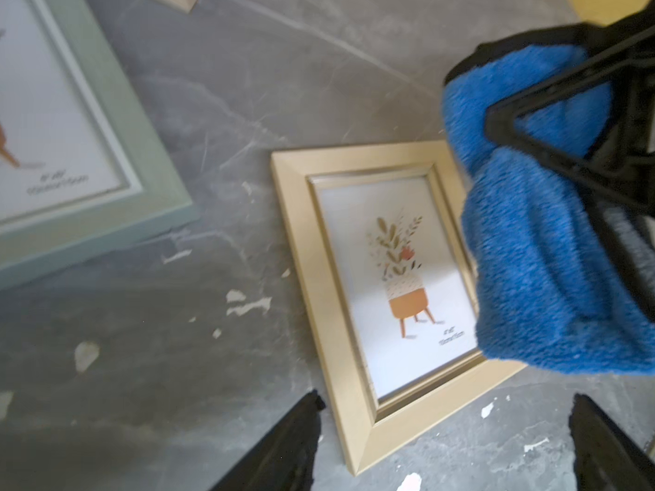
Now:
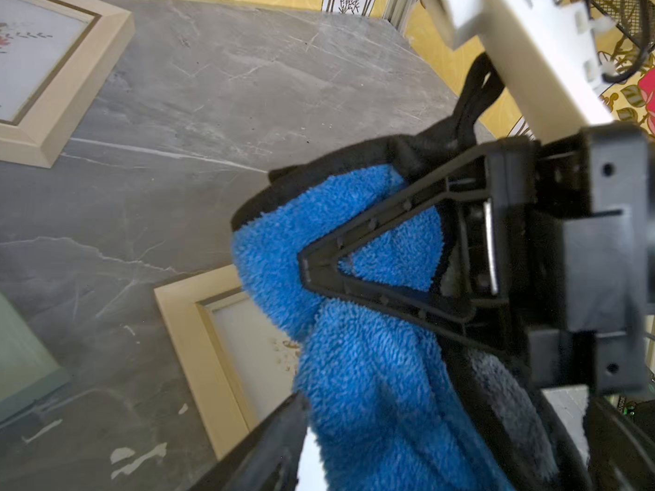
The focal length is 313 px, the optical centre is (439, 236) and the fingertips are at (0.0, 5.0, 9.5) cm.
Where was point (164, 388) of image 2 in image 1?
[271, 249]
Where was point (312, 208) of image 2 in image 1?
[509, 69]
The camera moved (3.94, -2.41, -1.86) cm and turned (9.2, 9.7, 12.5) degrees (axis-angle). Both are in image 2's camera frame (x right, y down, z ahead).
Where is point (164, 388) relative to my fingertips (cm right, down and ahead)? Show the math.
Same point in image 1: (271, 249)
Lens distortion: small
With the camera's turn undone = (271, 249) rotated by (-9.2, -9.7, -12.5) degrees = (203, 353)
Disparity in x = 203 − 164 = 39 px
Pixels from centre = 203 − 439 = -236 px
Depth = (focal length × move right − pixels from centre × move ahead) / disparity = (313 × 3.94 − (-236) × (-1.86)) / 39 = (1233.22 − 438.96) / 39 = 794.26 / 39 = 20.4 cm
Right of the camera ≈ -18.0 cm
Down from the camera ≈ 9.3 cm
From the fingertips = (right, down, depth) − fingertips = (-18.0, 9.3, 20.4) − (0.0, 5.0, 9.5) = (-18.0, 4.3, 10.9) cm
Between the fingers? no
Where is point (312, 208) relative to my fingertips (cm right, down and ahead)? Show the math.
Same point in image 1: (509, 69)
Lens distortion: small
With the camera's turn undone = (509, 69) rotated by (-9.2, -9.7, -12.5) degrees = (423, 126)
Disparity in x = 423 − 312 = 111 px
Pixels from centre = 423 − 439 = -16 px
Depth = (focal length × move right − pixels from centre × move ahead) / disparity = (313 × 3.94 − (-16) × (-1.86)) / 111 = (1233.22 − 29.76) / 111 = 1203.46 / 111 = 10.8 cm
Right of the camera = (x − centre x) × depth / focal length = (312 − 439) × 10.8 / 313 = -4.4 cm
Down from the camera = (y − centre y) × depth / focal length = (208 − 236) × 10.8 / 313 = -1.0 cm
From the fingertips = (right, down, depth) − fingertips = (-4.4, -1.0, 10.8) − (0.0, 5.0, 9.5) = (-4.4, -6.0, 1.3) cm
Between the fingers? no
